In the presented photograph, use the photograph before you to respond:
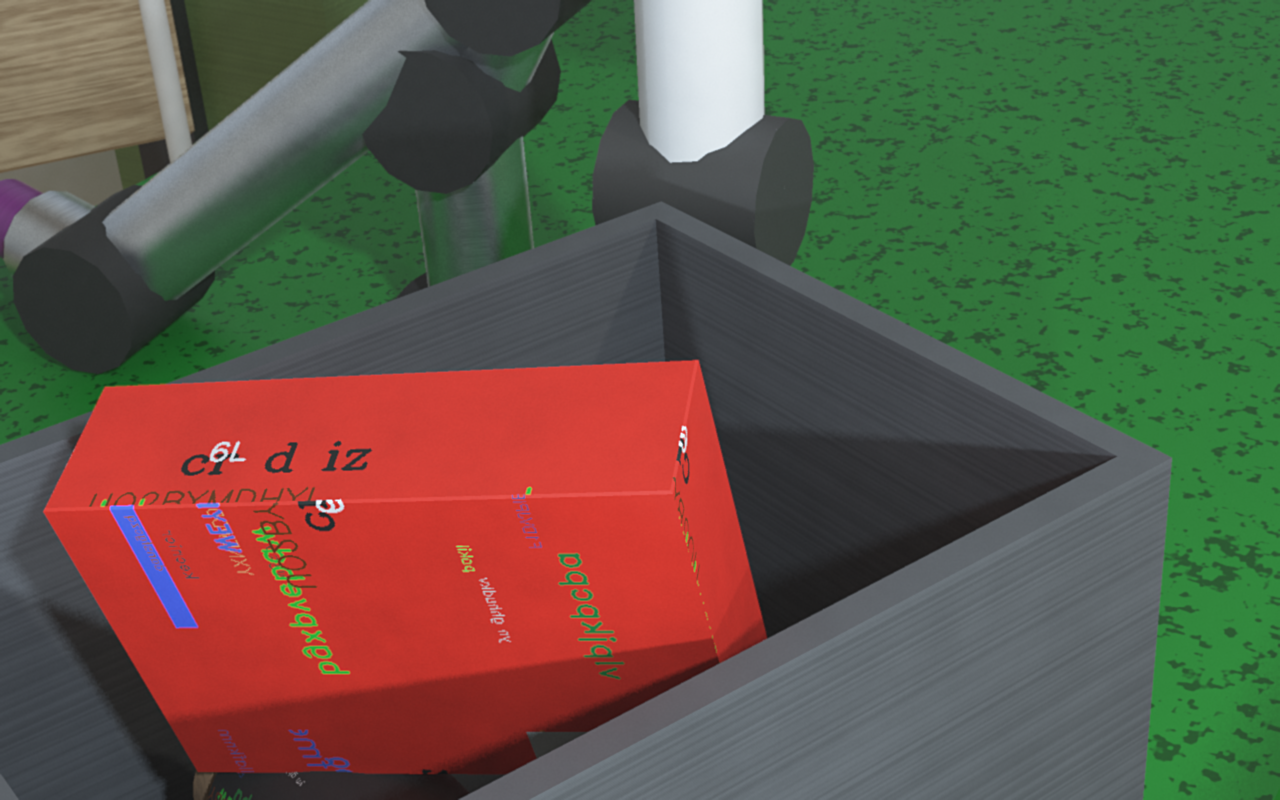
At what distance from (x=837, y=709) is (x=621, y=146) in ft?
1.368

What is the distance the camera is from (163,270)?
1.225 metres

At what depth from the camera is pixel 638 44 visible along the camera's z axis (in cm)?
95.5

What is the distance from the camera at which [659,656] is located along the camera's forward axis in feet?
2.109

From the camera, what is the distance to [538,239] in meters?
1.392

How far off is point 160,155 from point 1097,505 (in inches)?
86.73

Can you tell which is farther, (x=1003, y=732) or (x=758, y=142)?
(x=758, y=142)

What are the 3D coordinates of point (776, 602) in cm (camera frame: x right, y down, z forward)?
(6.4, 9.5, 92.1)

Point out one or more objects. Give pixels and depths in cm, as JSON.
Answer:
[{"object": "box", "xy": [409, 559], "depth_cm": 62.7}]

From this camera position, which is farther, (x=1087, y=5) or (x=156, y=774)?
(x=1087, y=5)

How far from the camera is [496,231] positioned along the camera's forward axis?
119.1 cm

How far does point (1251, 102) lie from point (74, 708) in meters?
1.069

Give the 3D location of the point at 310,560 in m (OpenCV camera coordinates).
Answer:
(-0.107, 0.052, 0.635)

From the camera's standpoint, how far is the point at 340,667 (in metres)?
0.674

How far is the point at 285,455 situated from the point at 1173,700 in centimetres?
47.6

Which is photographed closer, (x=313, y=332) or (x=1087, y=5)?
(x=313, y=332)

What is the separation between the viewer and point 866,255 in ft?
4.385

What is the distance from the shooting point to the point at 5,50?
2.158m
